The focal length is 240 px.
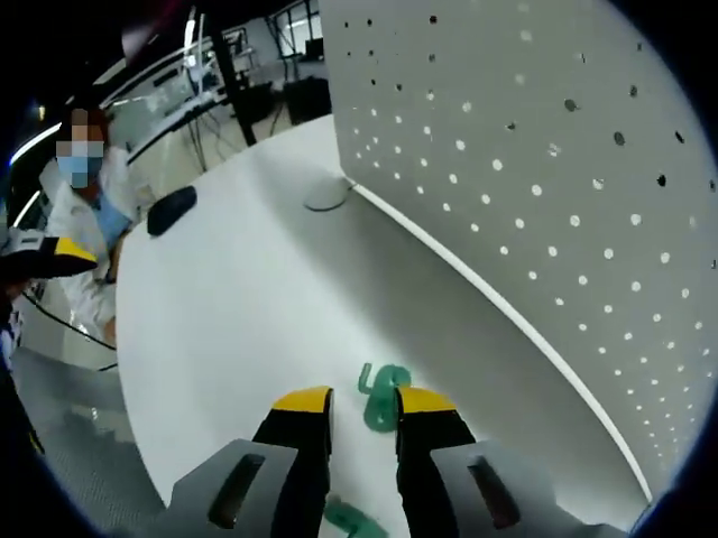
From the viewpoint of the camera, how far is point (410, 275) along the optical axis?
0.190 meters

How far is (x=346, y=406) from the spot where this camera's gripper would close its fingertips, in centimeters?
3.9

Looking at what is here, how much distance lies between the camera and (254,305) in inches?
7.26

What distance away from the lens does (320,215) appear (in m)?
0.235

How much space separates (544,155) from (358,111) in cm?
14.8

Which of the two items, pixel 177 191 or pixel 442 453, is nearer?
pixel 442 453

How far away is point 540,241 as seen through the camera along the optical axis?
0.108m

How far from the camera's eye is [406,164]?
0.164 metres

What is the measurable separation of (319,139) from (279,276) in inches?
10.47

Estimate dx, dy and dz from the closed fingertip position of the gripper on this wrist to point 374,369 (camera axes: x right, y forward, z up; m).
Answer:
(-0.004, 0.025, -0.007)

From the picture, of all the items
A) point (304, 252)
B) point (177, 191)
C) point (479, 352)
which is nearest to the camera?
point (479, 352)

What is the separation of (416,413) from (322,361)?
9.3 cm

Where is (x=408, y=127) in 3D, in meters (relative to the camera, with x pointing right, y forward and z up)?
(0.031, 0.137, 0.103)

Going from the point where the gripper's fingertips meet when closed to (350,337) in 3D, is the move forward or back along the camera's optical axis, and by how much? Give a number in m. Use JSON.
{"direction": "forward", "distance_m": 0.038}

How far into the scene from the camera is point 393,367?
14.8cm

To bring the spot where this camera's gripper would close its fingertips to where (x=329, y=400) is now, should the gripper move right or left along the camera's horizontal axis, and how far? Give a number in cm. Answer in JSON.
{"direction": "left", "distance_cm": 2.5}

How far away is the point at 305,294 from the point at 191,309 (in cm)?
12.2

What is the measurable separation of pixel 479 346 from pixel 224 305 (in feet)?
0.695

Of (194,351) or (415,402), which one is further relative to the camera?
(194,351)

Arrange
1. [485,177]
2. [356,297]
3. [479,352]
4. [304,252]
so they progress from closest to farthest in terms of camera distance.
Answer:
[485,177] < [479,352] < [356,297] < [304,252]

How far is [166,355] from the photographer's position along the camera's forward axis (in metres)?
0.159

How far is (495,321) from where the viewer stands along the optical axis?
162 mm

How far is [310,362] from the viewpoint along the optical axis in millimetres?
157

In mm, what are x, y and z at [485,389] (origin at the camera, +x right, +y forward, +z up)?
(85, 136, -78)

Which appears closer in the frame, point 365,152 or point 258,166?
point 365,152

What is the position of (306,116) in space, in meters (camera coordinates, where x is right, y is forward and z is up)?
(-0.569, 1.951, 1.631)

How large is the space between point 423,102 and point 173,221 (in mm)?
346
